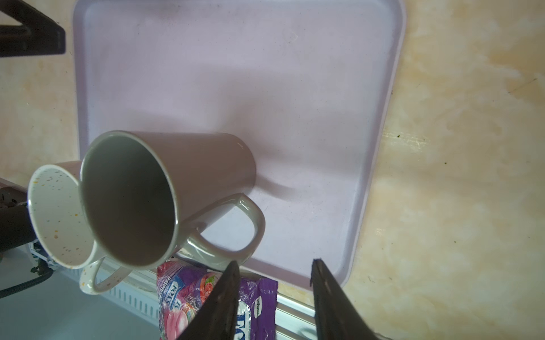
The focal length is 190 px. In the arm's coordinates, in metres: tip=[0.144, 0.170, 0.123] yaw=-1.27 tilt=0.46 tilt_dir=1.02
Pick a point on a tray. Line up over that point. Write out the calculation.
Tray: at (275, 72)
Spot straight below the gripper: (306, 200)
Offset right in the picture ~ -0.032 m
Offset up in the picture ~ 0.121 m
Picture right, in the arm's axes = (cos(yaw), sin(yaw)) = (cos(-1.27), sin(-1.27)) = (0.296, -0.955)
Picture up, in the arm's axes = (-sin(yaw), cos(yaw)) = (0.955, 0.296)
Move = offset right * picture right + offset up * picture up = -0.032 * (0.296, -0.955) + 0.121 * (0.955, 0.296) = (0.106, 0.066) m
New position = tip + move = (0.144, 0.170) + (0.106, 0.066) = (0.250, 0.236) m
Distance to move = sqrt(0.106**2 + 0.066**2) = 0.125 m
Already lined up (within 0.02 m)? 0.125 >= 0.02, so no
